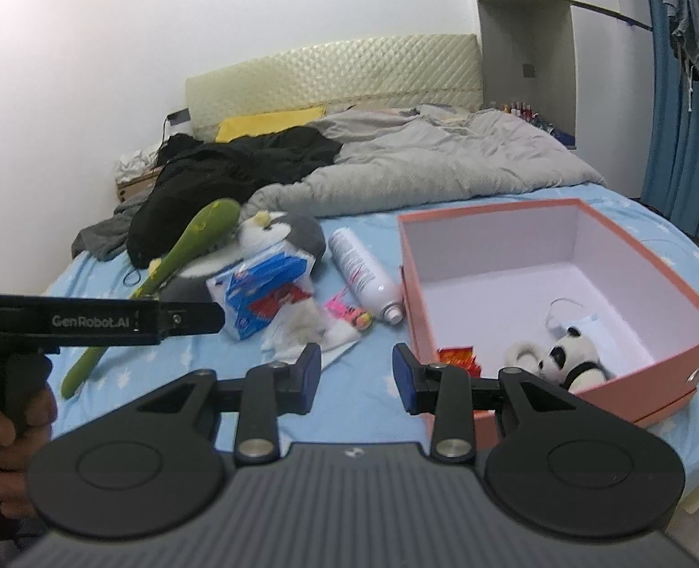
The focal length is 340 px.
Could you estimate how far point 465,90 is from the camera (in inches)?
65.95

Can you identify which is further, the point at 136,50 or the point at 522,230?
the point at 136,50

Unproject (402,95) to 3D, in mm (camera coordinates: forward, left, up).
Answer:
(1710, -301, 1083)

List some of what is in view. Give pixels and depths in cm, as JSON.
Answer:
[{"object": "panda plush", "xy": [573, 353], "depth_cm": 27.5}]

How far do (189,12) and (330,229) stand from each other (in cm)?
199.4

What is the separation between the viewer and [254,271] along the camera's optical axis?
445 mm

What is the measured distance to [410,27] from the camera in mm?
1544

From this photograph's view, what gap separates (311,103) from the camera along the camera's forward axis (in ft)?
5.754

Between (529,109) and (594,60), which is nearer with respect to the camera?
(594,60)

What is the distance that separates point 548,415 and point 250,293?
1.445 ft

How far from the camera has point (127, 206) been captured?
1.016 metres

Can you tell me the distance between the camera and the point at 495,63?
1.587m

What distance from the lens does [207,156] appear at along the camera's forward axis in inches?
29.29

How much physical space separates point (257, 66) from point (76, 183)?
123.4 cm

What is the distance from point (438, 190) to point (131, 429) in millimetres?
730

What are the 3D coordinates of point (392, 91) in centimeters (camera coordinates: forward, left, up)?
(170.3, -24.2, 109.8)

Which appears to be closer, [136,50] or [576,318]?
[576,318]

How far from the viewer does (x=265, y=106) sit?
175.3 cm
